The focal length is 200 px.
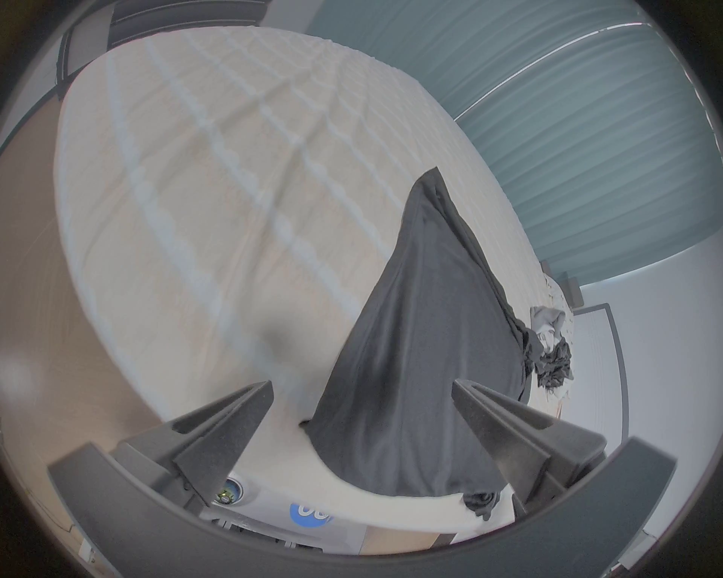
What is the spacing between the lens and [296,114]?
0.18 meters

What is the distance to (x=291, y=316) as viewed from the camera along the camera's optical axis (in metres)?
0.13

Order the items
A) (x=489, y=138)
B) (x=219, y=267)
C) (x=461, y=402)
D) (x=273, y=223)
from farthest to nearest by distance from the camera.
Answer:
(x=489, y=138) → (x=273, y=223) → (x=219, y=267) → (x=461, y=402)

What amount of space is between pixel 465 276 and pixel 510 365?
22.8 cm

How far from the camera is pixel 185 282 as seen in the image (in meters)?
0.10

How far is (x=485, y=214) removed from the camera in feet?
1.53

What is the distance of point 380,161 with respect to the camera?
0.24 meters

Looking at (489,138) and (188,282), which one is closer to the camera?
(188,282)

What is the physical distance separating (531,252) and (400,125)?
1070 mm

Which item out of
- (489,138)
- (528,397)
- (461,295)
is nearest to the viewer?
(461,295)

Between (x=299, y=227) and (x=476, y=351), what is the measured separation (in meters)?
0.27

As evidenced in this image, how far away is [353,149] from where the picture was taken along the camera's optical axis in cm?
21.6

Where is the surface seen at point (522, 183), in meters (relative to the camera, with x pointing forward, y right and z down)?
(1.037, 1.151, -0.755)

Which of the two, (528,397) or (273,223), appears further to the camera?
(528,397)

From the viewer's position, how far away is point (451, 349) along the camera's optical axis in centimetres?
20.5

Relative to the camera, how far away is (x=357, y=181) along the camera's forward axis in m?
0.20

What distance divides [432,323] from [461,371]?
3.11 inches

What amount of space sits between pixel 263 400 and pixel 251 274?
3.17 inches

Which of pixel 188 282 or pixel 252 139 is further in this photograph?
pixel 252 139

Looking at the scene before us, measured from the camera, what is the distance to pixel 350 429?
0.12 metres

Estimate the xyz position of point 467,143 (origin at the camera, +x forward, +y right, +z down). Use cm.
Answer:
(74.6, 52.2, -71.8)

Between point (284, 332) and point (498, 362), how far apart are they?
343 millimetres

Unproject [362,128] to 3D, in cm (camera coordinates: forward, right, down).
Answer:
(24.1, 0.1, -24.0)
